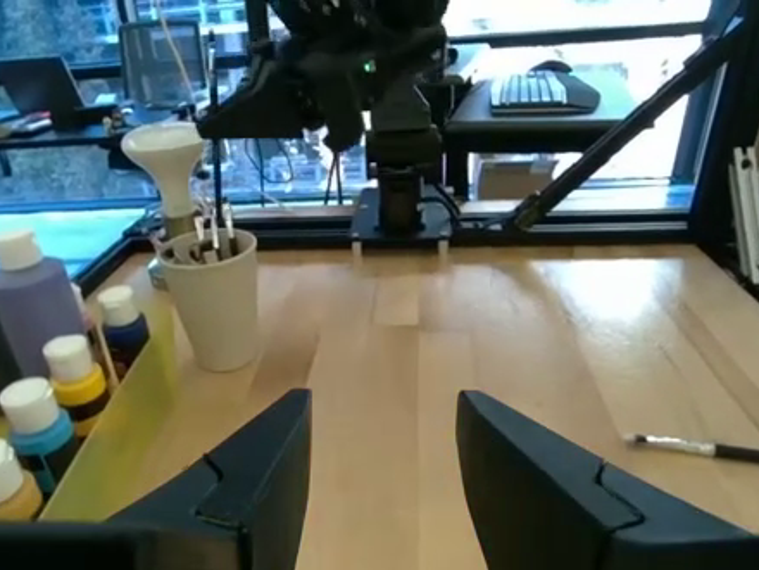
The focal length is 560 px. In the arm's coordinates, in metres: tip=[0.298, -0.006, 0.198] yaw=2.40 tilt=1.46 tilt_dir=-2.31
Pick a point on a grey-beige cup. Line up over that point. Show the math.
Grey-beige cup: at (213, 291)
Where the gripper would land: below the image
Gap right in the image ≈ -0.111 m
Gap up in the image ≈ 0.323 m
Image right, in the arm's axes = (cos(yaw), sin(yaw)) = (cos(2.40), sin(2.40)) = (-0.737, 0.675)
Image up, in the arm's axes = (-sin(yaw), cos(yaw)) = (-0.675, -0.737)
Move = gap right × image right + gap up × image up = -0.111 × (-0.737, 0.675) + 0.323 × (-0.675, -0.737) = (-0.136, -0.313) m
Goal = tip + move = (0.298, -0.006) + (-0.136, -0.313) = (0.162, -0.319) m
Distance to move = √((-0.136)² + (-0.313)²) = 0.341 m
Lined up before moving (within 0.02 m)? 0.341 ≥ 0.02, so no
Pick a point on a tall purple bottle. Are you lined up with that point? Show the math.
Tall purple bottle: at (28, 282)
Where the gripper would land: below the image
Gap right in the image ≈ -0.213 m
Gap up in the image ≈ 0.246 m
Image right, in the arm's axes = (cos(yaw), sin(yaw)) = (cos(2.40), sin(2.40)) = (-0.737, 0.675)
Image up, in the arm's axes = (-sin(yaw), cos(yaw)) = (-0.675, -0.737)
Move = gap right × image right + gap up × image up = -0.213 × (-0.737, 0.675) + 0.246 × (-0.675, -0.737) = (-0.009, -0.325) m
Goal = tip + move = (0.298, -0.006) + (-0.009, -0.325) = (0.289, -0.331) m
Distance to move = √((-0.009)² + (-0.325)²) = 0.325 m
Lined up (within 0.02 m)? 0.325 ≥ 0.02, so no
